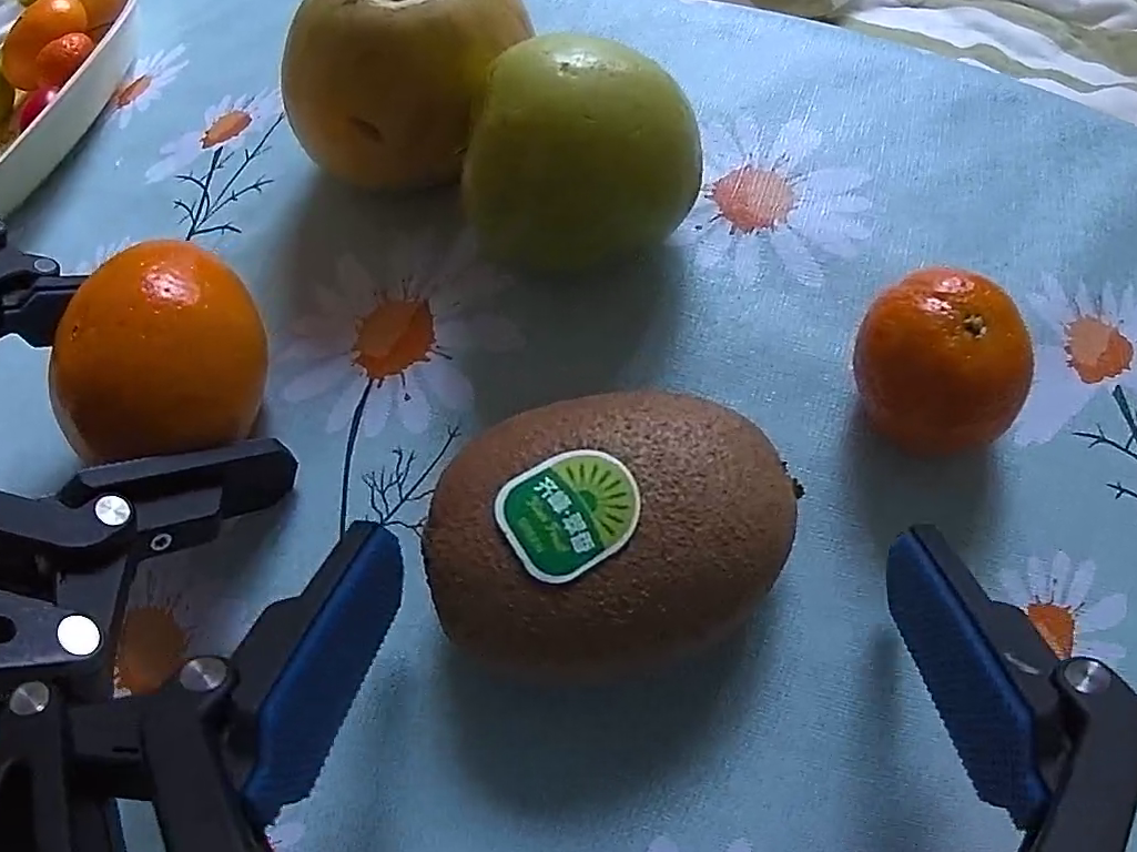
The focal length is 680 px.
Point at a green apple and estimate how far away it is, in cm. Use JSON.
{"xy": [584, 150], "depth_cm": 12.7}
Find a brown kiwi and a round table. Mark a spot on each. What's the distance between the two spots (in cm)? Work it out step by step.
Brown kiwi: pixel (611, 533), depth ~ 9.7 cm
Round table: pixel (842, 741), depth ~ 10.8 cm
Difference across the image ~ 6.2 cm
Depth difference = 10.8 - 9.7 = 1.1 cm
Total distance = sqrt(difference across the image**2 + depth difference**2) = sqrt(6.2**2 + 1.1**2) = 6.3 cm
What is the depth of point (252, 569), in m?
0.131
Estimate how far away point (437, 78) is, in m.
0.145
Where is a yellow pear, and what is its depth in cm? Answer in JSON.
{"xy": [401, 78], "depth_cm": 14.2}
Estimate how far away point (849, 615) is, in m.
0.120
